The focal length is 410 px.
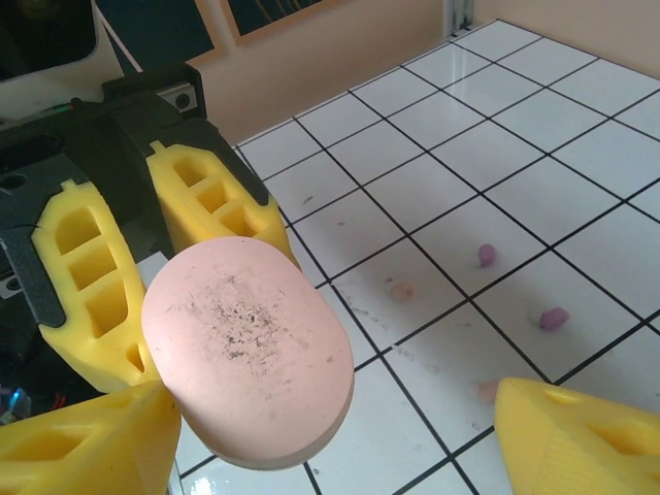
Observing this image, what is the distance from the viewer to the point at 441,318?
0.38 meters

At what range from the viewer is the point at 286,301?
3.74 inches

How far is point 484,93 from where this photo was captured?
22.64 inches

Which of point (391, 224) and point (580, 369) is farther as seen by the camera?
point (391, 224)

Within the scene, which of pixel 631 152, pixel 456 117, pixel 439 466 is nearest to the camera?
pixel 439 466

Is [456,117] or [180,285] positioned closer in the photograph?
[180,285]

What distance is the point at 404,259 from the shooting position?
1.404 ft

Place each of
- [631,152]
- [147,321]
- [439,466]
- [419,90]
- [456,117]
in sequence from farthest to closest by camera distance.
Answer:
1. [419,90]
2. [456,117]
3. [631,152]
4. [439,466]
5. [147,321]

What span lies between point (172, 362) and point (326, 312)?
3.5 centimetres

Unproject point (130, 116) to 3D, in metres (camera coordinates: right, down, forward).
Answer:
(-0.065, -0.044, 0.132)

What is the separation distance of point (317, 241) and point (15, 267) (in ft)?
1.23

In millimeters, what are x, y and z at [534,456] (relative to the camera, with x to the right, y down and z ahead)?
(39, 39, 77)

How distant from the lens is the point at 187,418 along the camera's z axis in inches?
3.34

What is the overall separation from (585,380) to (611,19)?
0.50m

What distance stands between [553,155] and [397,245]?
0.22m

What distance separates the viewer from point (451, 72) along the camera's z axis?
24.61 inches

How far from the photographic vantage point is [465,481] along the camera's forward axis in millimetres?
295

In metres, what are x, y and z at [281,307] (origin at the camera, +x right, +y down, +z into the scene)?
(-0.011, 0.013, 0.094)

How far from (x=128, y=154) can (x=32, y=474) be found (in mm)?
107

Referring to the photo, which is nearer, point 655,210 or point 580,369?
point 580,369

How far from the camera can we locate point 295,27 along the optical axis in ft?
2.07

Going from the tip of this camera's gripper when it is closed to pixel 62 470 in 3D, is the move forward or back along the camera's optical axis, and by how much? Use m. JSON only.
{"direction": "back", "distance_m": 0.035}

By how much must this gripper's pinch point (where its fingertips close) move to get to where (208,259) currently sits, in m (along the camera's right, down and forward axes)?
(-0.033, -0.032, 0.010)

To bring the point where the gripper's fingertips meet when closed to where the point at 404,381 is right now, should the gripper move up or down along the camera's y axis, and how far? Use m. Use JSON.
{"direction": "down", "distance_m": 0.077}

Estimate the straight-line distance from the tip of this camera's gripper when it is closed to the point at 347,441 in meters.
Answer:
0.27

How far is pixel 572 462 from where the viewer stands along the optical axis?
0.07m

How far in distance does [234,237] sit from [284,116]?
597 mm
